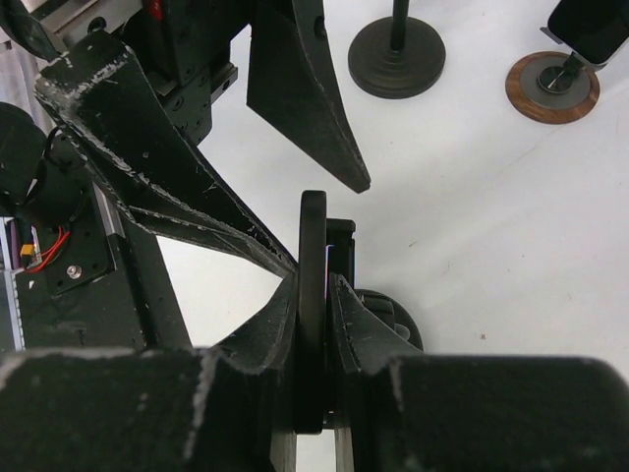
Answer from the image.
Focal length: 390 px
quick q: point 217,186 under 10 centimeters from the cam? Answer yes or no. No.
